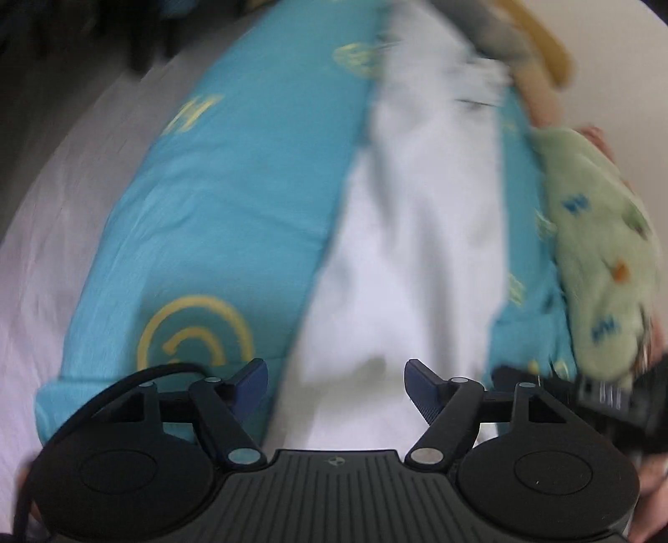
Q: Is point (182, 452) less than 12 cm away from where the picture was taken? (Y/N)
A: Y.
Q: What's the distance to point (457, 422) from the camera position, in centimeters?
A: About 7.4 cm.
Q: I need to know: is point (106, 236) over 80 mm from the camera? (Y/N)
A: Y.
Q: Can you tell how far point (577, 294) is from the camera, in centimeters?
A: 44.9 cm or so.
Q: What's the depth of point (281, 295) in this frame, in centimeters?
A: It's roughly 20.2 cm from the lens.
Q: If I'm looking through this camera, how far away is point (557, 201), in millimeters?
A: It's about 471 mm away.
